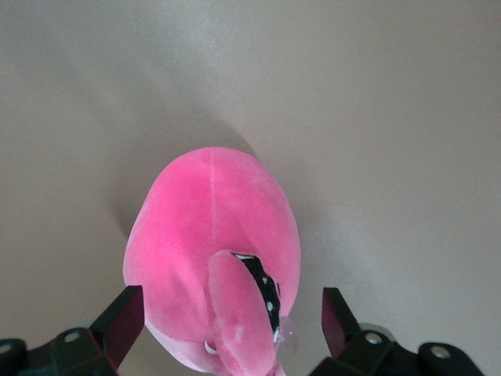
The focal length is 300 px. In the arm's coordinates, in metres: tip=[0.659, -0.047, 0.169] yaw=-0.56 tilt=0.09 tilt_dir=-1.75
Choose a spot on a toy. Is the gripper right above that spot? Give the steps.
Toy: pixel (207, 227)
Going straight down, the gripper lands at: (233, 306)
Error right in the image ≈ -0.015 m
Error up in the image ≈ 0.038 m
Image right, in the arm's axes = (cos(yaw), sin(yaw)) = (cos(-0.56), sin(-0.56)) = (0.847, -0.531)
Image up, in the arm's axes = (-sin(yaw), cos(yaw)) = (0.531, 0.847)
Move = error right × image right + error up × image up = -0.015 × (0.847, -0.531) + 0.038 × (0.531, 0.847) = (0.007, 0.040) m
Target = tip + move = (0.659, -0.047) + (0.007, 0.040) = (0.666, -0.007) m
Length of the move = √(0.007² + 0.040²) = 0.041 m
Lined up (within 0.02 m)? 0.041 ≥ 0.02, so no
